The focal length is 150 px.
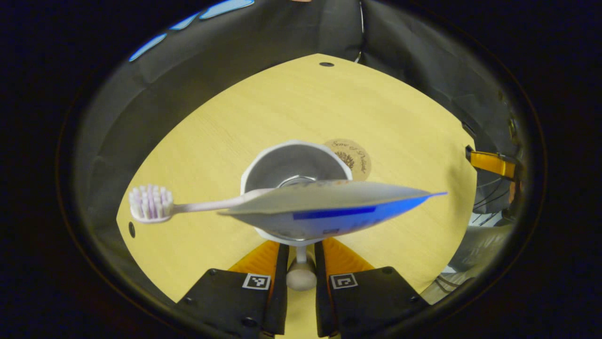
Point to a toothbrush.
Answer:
(155,203)

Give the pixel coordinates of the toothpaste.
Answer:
[329, 207]

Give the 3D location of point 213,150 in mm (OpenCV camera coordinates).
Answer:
(-193, -53, 288)

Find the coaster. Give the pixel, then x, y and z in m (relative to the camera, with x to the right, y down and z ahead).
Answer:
[353, 157], at (0.097, -0.030, 0.263)

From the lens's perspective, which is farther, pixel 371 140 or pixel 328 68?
pixel 328 68

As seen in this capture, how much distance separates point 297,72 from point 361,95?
9.56 inches

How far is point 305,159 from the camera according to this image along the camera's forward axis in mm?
137

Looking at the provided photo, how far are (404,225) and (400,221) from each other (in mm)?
11

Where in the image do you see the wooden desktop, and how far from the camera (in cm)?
[291, 103], 33.3 cm

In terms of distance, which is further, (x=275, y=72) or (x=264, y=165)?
(x=275, y=72)

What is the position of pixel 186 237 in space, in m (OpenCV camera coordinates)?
(-0.231, 0.148, 0.209)

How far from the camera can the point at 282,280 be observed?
0.067 meters

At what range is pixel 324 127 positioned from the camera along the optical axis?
29.6cm

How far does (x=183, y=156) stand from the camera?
291mm

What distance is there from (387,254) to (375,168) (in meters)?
0.178

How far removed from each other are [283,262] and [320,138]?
9.88 inches

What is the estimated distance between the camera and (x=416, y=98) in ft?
1.145

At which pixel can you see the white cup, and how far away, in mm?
(296,167), 146 mm

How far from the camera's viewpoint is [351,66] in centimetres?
43.7

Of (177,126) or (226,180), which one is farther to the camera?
(177,126)

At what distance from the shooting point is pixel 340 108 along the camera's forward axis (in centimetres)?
32.1

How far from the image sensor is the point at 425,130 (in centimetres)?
28.8
